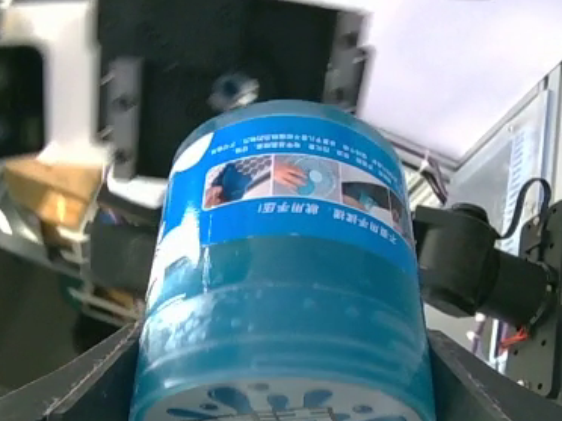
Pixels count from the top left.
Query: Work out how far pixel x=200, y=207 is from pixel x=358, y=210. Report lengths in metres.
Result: 0.034 metres
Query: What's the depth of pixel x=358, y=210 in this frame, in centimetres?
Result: 12.7 centimetres
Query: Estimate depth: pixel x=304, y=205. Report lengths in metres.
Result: 0.123 metres
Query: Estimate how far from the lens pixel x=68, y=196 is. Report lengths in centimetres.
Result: 382.4 centimetres
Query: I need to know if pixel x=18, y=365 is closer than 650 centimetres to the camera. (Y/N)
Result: Y
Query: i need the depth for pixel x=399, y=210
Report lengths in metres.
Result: 0.138 metres
